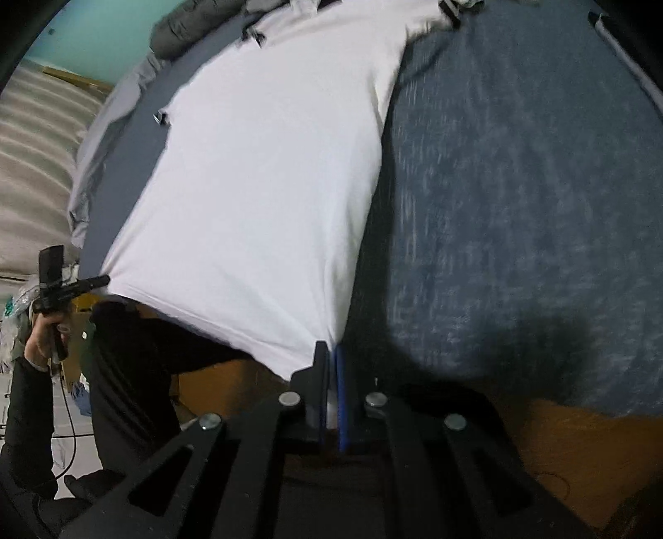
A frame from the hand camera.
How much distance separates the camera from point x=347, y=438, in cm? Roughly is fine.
~7 centimetres.
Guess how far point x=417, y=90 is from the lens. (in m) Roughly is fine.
~0.18 metres.
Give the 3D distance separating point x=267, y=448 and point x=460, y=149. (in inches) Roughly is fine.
~8 inches.
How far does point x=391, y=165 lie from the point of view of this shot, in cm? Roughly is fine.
~18 centimetres.
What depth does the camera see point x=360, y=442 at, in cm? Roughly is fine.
~7 centimetres.
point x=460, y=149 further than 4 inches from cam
Yes.
